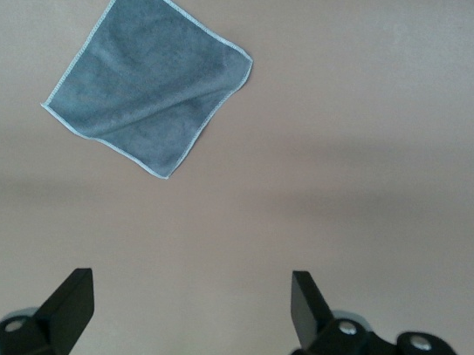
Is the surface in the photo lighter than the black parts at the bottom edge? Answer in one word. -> Yes
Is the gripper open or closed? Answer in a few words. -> It is open.
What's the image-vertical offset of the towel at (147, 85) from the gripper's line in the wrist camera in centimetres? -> 12.4 cm up
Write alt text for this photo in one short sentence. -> A blue-grey cloth lies on a plain beige surface, with two black gripper fingers at the bottom.
